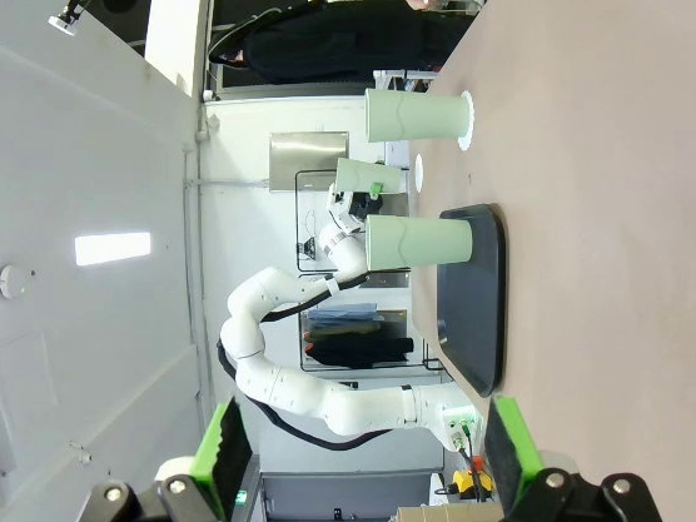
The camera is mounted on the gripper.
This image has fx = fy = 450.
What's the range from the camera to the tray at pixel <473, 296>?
about 0.657 m
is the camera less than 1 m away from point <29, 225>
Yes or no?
no
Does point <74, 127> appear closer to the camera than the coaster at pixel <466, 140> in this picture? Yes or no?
no
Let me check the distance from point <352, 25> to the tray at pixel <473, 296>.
about 1.954 m
